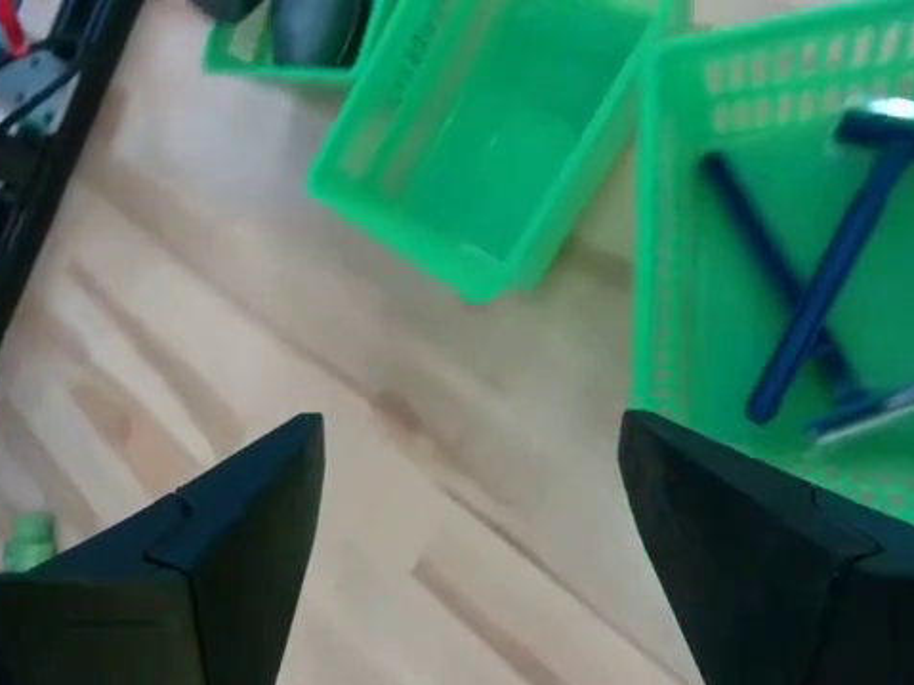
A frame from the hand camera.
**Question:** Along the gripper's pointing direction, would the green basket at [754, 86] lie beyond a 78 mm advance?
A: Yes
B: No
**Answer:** A

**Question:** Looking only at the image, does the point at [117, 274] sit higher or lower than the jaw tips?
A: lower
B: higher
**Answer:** B

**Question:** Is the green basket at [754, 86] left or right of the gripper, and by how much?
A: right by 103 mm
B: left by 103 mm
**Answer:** A

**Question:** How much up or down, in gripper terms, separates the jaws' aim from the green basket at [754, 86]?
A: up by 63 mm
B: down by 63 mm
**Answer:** A

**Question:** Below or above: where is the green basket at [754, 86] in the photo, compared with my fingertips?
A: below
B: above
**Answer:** B

